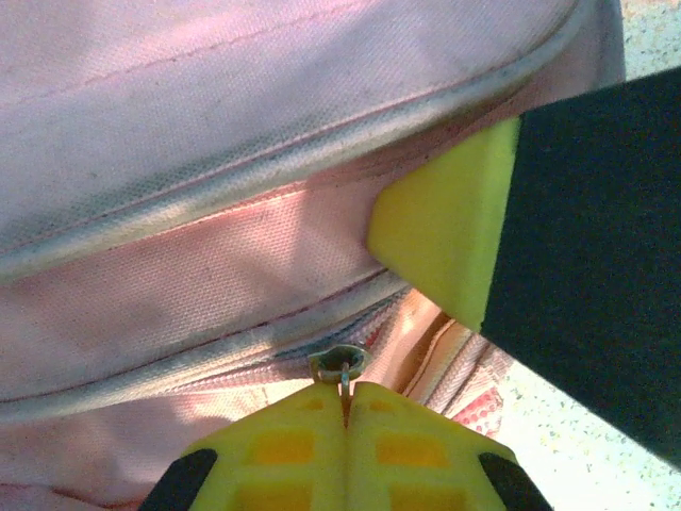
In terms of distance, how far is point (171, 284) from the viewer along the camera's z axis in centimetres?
8.2

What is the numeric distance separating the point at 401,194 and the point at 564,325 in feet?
0.127

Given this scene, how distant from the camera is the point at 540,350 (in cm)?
6.0

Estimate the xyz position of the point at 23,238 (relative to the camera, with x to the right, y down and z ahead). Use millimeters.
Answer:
(-55, -3, 72)

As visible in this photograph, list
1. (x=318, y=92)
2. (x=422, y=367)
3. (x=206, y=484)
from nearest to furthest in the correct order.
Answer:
1. (x=206, y=484)
2. (x=318, y=92)
3. (x=422, y=367)

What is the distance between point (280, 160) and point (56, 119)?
43 mm

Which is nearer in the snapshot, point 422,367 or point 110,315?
point 110,315

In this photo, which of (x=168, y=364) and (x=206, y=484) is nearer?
(x=206, y=484)

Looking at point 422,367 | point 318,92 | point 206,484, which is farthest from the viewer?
point 422,367

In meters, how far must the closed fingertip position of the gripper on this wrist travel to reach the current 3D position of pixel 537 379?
0.156

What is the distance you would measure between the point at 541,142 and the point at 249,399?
85 mm

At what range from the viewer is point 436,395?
114 mm

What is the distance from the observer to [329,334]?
8.8 centimetres

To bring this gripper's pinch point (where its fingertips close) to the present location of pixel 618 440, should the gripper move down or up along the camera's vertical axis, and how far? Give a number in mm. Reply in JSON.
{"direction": "down", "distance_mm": 66}

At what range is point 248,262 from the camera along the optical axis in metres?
0.084

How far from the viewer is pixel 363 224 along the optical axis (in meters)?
0.089

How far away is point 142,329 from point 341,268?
4.2 centimetres

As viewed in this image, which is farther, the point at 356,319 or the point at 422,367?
the point at 422,367

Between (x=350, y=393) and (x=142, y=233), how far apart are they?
5.1 cm

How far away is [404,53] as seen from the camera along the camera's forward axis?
79 millimetres

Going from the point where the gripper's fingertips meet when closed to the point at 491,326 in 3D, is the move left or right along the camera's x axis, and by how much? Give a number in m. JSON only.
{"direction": "right", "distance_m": 0.022}

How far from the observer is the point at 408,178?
83mm

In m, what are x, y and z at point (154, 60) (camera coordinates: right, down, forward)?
(-0.036, -0.038, 0.079)

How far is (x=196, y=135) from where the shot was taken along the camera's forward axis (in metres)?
0.075

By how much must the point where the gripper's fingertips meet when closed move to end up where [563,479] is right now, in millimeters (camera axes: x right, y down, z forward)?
(114, 82, 119)

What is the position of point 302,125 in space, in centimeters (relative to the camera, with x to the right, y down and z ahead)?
(-0.7, -2.4, 7.5)
